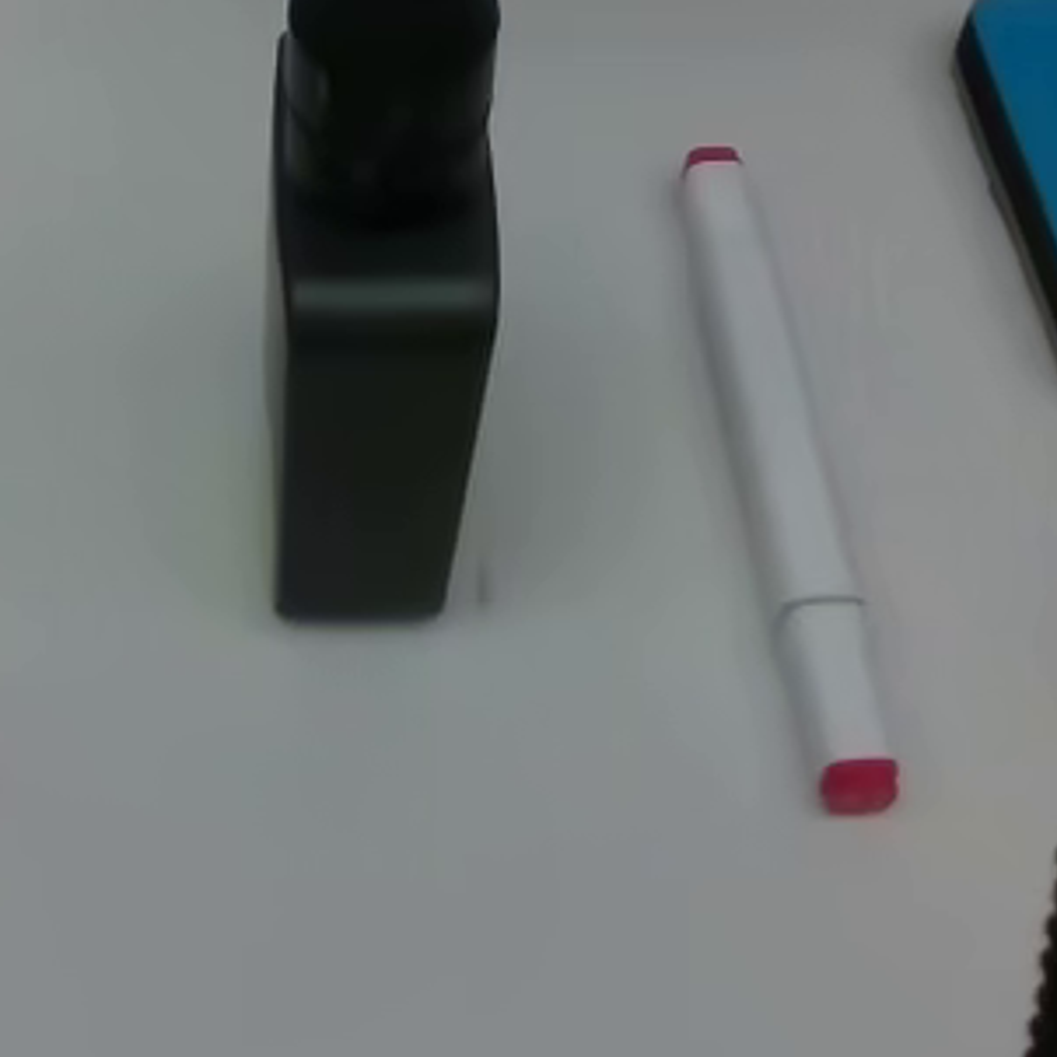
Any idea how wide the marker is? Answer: 0.6 in
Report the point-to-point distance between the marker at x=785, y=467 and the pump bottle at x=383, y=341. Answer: 4.9 in
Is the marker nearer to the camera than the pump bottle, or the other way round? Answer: the pump bottle
